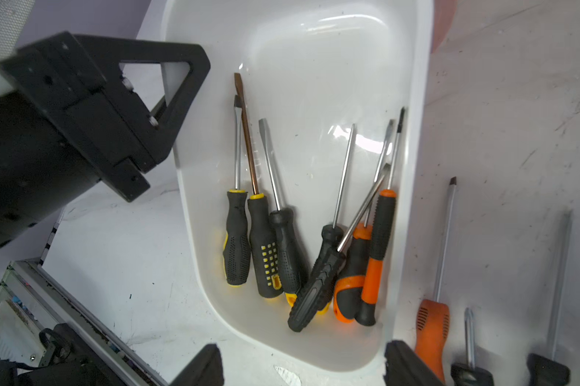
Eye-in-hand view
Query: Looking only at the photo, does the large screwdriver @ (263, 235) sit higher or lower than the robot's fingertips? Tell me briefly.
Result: In the photo, the large screwdriver @ (263, 235) appears higher than the robot's fingertips.
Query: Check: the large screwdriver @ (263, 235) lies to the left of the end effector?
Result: yes
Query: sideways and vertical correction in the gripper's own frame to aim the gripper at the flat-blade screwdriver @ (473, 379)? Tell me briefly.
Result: Move the gripper 11.6 cm right and 8.0 cm down.
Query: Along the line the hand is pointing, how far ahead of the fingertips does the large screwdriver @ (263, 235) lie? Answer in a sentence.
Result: Moving straight along its axis, the tool tip reaches the level of the large screwdriver @ (263, 235) after 13.1 cm.
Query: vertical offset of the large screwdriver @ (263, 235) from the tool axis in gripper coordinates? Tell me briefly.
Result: Shift 2.8 cm down.
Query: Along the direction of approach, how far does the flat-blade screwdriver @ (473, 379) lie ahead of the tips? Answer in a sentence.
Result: The remaining forward travel before the fingers are even with the flat-blade screwdriver @ (473, 379) is 4.2 cm.
